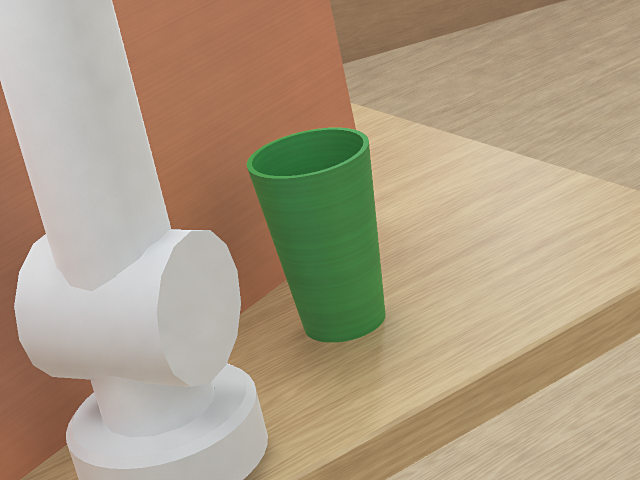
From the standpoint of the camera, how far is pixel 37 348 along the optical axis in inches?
26.38

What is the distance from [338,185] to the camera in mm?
753

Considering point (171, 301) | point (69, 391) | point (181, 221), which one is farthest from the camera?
point (181, 221)

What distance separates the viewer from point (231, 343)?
689mm

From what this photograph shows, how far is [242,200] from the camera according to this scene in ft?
2.771

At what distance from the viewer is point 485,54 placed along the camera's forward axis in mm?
3478

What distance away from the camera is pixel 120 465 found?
66.7 centimetres

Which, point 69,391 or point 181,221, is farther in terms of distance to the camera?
point 181,221

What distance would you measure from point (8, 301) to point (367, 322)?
201 mm

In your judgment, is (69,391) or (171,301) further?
(69,391)

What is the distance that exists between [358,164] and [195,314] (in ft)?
0.478

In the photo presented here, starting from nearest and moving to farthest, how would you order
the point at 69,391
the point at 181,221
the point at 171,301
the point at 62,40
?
the point at 62,40 → the point at 171,301 → the point at 69,391 → the point at 181,221

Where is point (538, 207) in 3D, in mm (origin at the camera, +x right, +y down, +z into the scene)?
(139, -21, 906)

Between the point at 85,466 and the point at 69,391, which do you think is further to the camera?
the point at 69,391

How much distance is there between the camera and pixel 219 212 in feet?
2.724

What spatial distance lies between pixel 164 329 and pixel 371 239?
0.180 m

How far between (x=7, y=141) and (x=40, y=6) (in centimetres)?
12.6

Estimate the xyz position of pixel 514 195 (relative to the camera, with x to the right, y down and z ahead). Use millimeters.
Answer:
(127, -29, 929)

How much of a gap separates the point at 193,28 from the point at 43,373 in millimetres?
209

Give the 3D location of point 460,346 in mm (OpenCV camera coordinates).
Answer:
(76, 57, 768)

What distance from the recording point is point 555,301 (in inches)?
31.16

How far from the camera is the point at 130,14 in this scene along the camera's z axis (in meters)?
0.758

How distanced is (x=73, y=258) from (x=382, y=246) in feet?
0.971
